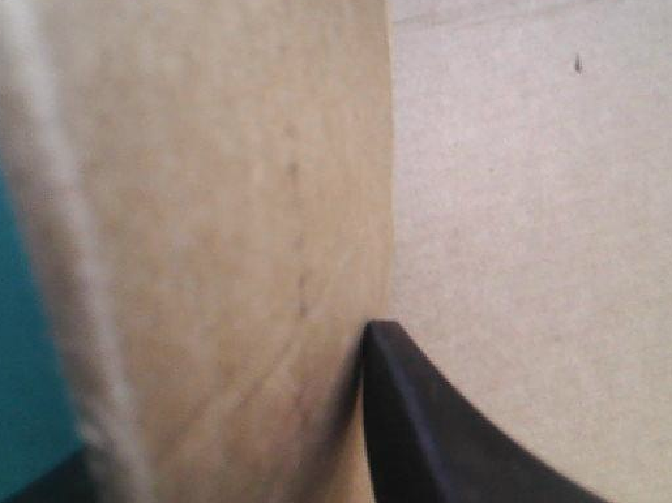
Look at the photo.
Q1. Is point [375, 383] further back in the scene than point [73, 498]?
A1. yes

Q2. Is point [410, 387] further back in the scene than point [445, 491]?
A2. yes

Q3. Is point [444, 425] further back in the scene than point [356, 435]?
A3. no

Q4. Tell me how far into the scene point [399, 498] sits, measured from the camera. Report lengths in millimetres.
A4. 93

